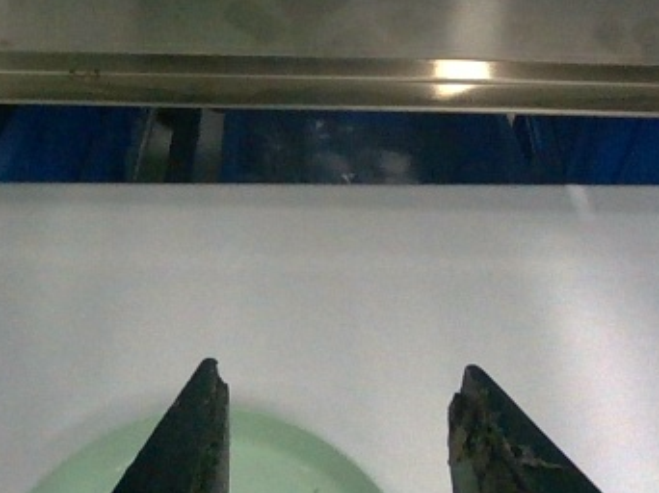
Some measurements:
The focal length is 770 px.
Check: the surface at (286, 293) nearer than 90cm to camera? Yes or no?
Yes.
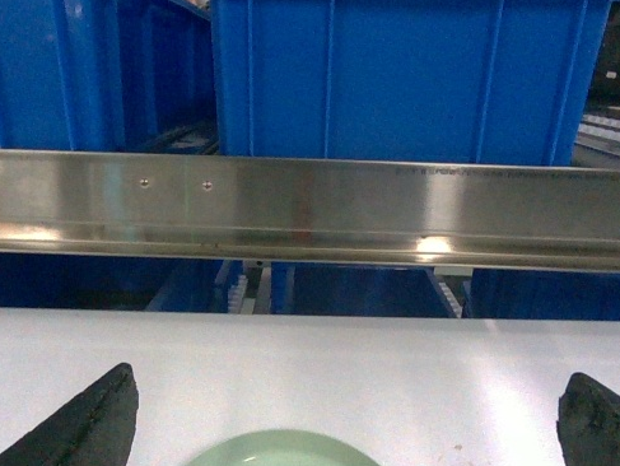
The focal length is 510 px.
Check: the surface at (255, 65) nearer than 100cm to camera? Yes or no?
Yes.
